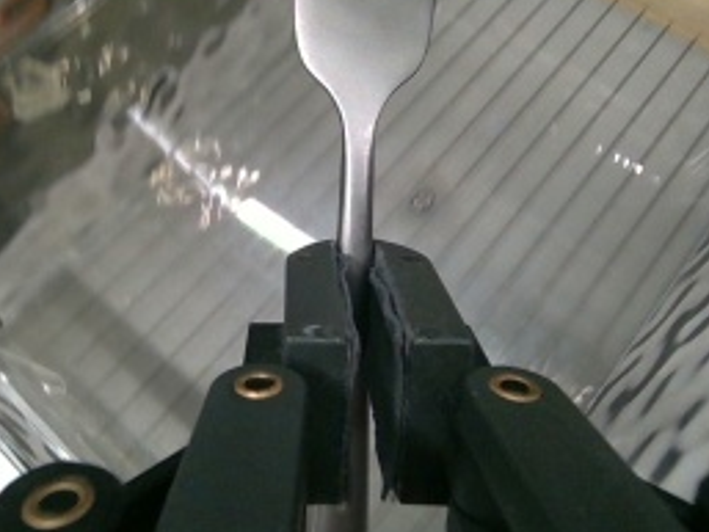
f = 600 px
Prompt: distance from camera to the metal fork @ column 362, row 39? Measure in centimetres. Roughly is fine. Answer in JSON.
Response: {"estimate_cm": 8}

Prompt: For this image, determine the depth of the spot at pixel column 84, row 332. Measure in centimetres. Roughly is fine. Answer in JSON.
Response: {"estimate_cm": 18}

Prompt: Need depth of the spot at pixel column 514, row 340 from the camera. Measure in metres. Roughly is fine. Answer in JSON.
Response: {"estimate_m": 0.19}

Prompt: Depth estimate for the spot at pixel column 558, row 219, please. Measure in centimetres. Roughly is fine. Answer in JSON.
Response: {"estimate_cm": 20}

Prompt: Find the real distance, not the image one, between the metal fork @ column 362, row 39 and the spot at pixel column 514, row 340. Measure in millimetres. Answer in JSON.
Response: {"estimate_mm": 124}

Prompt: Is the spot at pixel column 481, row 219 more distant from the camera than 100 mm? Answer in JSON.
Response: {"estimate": true}

